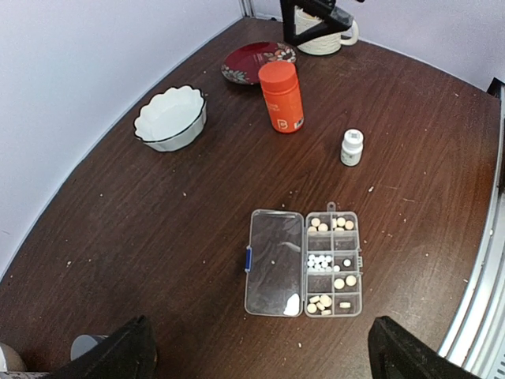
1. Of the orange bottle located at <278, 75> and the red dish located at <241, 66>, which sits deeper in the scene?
The red dish.
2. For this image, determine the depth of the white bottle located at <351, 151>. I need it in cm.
34.2 cm.
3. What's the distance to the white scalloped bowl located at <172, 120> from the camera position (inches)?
18.3 in.
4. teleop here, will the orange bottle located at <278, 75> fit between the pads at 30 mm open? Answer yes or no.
No.
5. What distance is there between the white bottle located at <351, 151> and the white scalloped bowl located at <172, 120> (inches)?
12.7 in.
